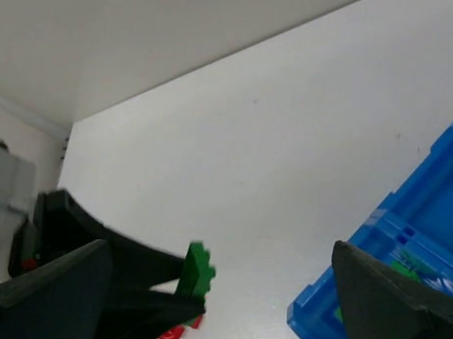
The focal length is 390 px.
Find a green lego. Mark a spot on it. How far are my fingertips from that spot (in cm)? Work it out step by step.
Where the fingertips would meet: pixel (219, 250), depth ≈ 14.9 cm
Green lego: pixel (194, 283), depth ≈ 27.3 cm
Ahead = object depth - fingertip depth = 27.3 - 14.9 = 12.4 cm
Right of the fingertips ≈ -2.3 cm
Down from the fingertips ≈ 3.9 cm
Straight-line distance = √(ahead² + right² + down²) = √(12.4² + (-2.3)² + 3.9²) = 13.2 cm
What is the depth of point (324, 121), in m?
0.625
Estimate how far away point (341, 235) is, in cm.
53.9
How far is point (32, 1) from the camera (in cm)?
71.1
